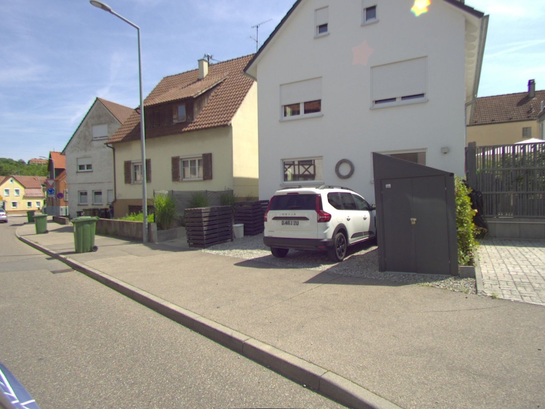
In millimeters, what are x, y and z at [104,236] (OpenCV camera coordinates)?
(-7719, 1406, 15527)

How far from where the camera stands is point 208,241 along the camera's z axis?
33.1ft

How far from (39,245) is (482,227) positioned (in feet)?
47.6

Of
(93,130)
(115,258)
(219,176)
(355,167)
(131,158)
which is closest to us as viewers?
(115,258)

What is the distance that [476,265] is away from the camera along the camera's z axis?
212 inches

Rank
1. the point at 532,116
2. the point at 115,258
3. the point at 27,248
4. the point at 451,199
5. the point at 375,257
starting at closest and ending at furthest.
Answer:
the point at 451,199 < the point at 375,257 < the point at 115,258 < the point at 27,248 < the point at 532,116

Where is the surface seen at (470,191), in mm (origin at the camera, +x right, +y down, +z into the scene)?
(3471, -219, 5988)

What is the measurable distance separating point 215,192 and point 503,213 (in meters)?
11.0

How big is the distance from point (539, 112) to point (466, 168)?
2365cm

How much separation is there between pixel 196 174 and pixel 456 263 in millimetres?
14840

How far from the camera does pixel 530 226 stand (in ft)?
27.4

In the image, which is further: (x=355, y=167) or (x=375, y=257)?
(x=355, y=167)

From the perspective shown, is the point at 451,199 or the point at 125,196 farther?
the point at 125,196

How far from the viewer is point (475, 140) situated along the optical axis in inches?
348

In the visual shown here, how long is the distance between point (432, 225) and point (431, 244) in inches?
11.7

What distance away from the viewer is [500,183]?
28.3 feet

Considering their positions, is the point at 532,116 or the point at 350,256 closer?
the point at 350,256

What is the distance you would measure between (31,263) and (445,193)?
34.4ft

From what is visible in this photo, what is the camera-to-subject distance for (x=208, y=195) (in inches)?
595

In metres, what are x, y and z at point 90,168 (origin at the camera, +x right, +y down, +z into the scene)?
(-17.20, -3.29, 31.87)

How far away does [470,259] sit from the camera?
5780 mm

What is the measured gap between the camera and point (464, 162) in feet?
34.9

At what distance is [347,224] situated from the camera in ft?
25.0
